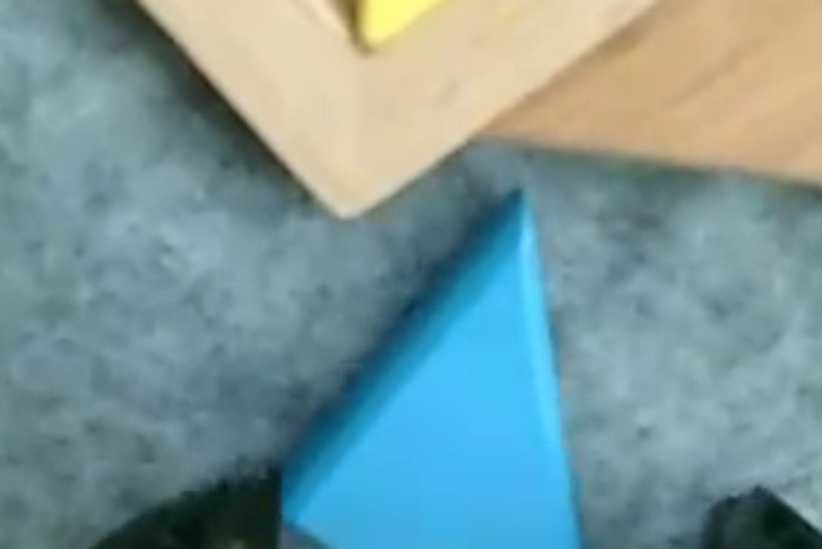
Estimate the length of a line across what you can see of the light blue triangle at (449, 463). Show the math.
True size ≈ 2.4 cm
Edge pixels: (282, 490), (563, 446)
Apparent size = √((563 - 282)² + (490 - 446)²) = 284 px
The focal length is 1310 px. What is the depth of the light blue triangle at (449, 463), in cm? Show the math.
Depth = focal length · true size / apparent size = 1310 · 2.4 / 284 = 11.1 cm
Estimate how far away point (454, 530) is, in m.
0.106
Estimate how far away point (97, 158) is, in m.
0.105
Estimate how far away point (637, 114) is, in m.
0.092
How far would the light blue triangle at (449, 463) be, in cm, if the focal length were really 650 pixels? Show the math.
Depth = focal length · true size / apparent size = 650 · 2.4 / 284 = 5.5 cm
